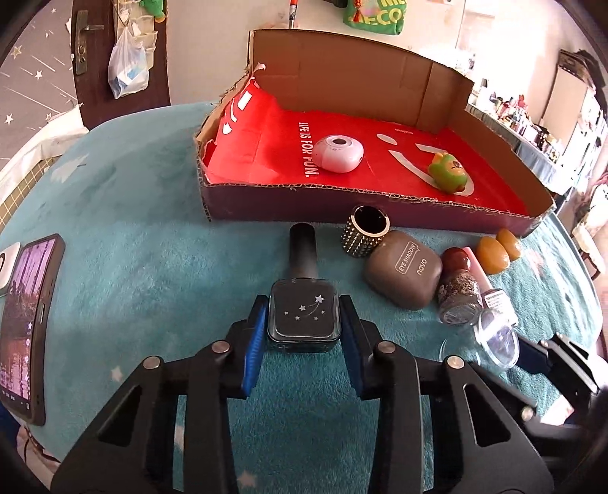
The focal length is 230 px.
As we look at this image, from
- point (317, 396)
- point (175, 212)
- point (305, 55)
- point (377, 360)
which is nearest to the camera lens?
point (377, 360)

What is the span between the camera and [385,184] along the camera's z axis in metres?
0.213

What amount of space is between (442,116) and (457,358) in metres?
0.432

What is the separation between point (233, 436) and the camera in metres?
0.078

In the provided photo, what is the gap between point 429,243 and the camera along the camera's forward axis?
0.572 feet

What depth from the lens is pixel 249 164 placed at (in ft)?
0.606

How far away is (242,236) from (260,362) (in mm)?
91

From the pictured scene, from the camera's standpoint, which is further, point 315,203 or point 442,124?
point 442,124

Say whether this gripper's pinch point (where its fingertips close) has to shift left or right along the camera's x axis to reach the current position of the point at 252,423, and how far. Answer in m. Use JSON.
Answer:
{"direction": "left", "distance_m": 0.023}

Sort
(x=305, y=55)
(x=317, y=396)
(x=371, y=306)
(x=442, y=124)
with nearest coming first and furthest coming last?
(x=317, y=396) < (x=371, y=306) < (x=305, y=55) < (x=442, y=124)

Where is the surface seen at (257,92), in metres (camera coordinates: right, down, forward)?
(-0.063, -0.215, 0.282)

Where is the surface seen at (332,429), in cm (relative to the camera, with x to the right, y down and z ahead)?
(1.5, 9.0, 8.5)

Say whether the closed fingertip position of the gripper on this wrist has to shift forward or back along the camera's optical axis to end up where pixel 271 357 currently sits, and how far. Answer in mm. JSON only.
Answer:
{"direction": "back", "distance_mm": 22}

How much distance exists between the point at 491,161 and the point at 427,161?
114 mm

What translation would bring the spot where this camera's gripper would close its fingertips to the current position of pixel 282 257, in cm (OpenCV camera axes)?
(-1.2, -2.5, 2.0)

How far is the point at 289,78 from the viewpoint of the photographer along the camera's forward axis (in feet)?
0.958

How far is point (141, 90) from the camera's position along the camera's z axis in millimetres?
695

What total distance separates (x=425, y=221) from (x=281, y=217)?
0.114m

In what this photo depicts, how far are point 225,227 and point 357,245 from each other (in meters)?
0.092

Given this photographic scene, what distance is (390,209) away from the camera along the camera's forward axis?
0.153 m

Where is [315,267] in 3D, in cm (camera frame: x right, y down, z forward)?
(0.7, 1.4, 13.1)

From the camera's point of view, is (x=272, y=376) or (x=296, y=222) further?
(x=296, y=222)

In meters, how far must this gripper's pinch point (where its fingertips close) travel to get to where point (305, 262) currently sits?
0.024

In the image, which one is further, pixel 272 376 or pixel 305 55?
pixel 305 55

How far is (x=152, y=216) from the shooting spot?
162mm

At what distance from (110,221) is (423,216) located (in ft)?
0.852

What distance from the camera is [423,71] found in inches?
10.60
